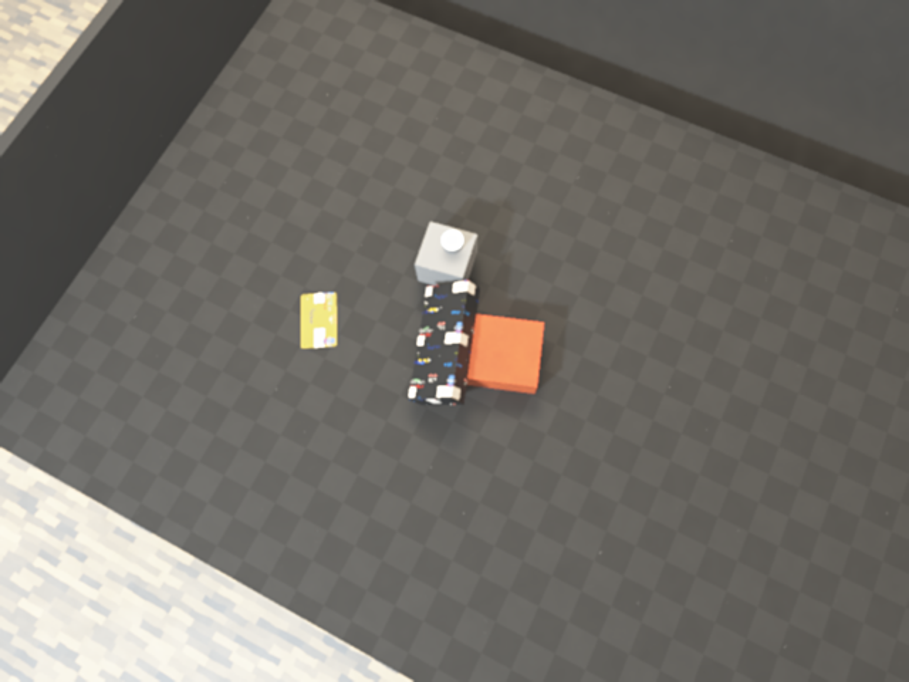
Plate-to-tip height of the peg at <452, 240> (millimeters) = 15
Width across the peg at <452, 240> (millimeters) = 31
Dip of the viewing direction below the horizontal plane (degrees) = 73
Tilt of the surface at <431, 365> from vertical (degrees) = 55
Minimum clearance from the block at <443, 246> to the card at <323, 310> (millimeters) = 128
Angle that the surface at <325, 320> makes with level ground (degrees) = 0
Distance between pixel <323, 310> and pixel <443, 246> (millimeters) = 214
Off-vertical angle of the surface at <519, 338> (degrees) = 90
